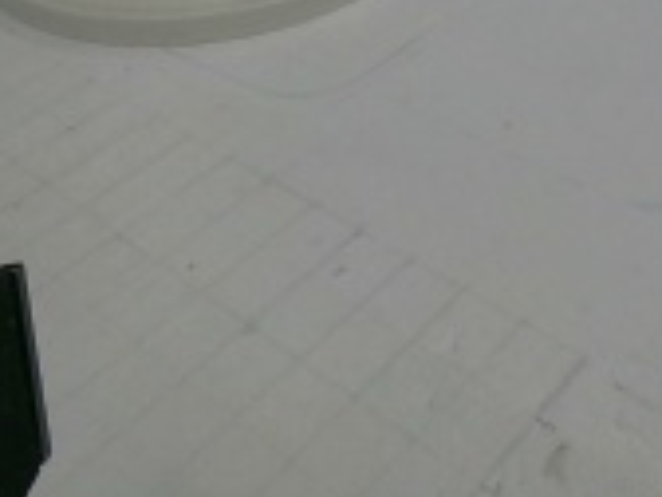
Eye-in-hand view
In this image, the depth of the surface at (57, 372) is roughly 23.0 centimeters.
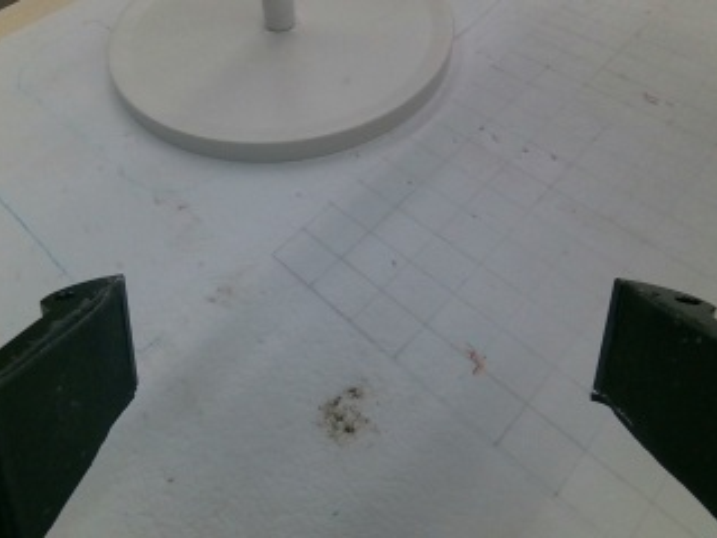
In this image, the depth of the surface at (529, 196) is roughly 24.4 centimeters.
